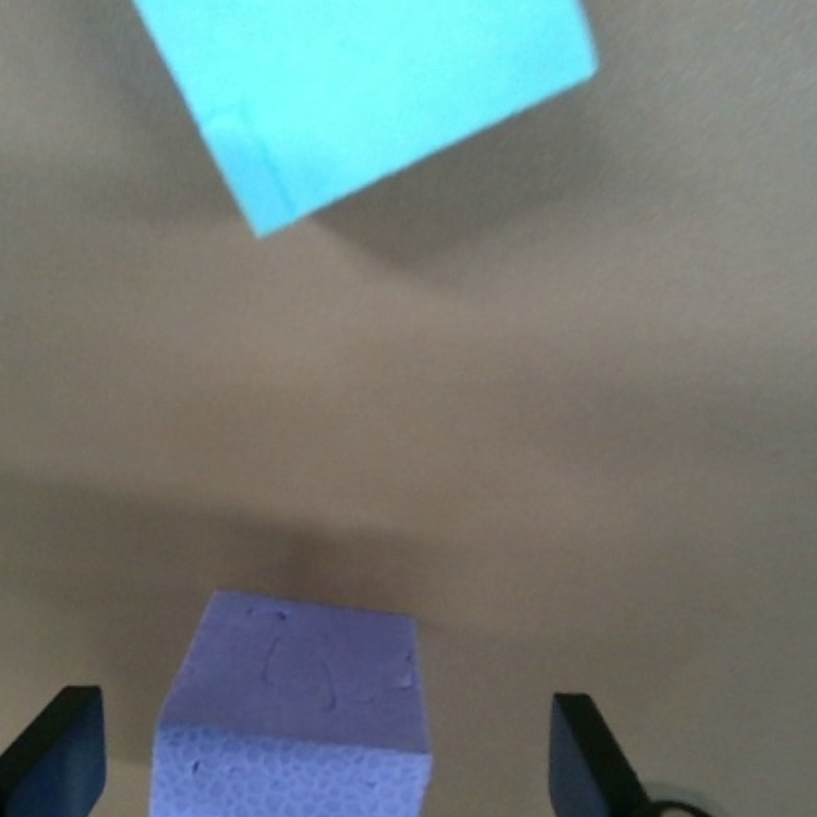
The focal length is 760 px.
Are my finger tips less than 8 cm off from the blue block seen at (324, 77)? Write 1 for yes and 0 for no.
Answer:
0
